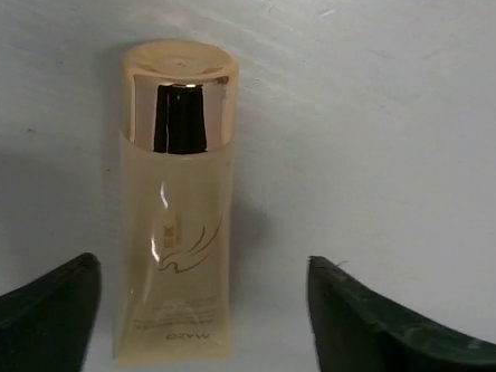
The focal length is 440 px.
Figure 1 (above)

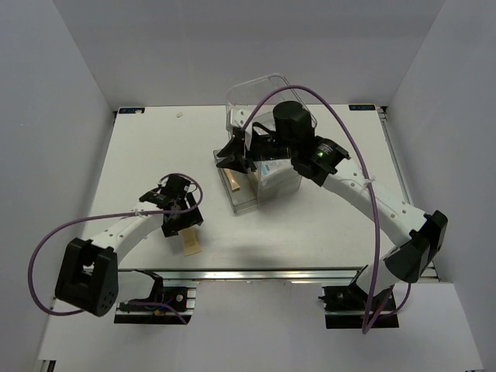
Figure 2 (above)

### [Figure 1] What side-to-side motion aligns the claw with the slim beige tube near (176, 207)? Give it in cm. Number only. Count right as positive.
-0.7

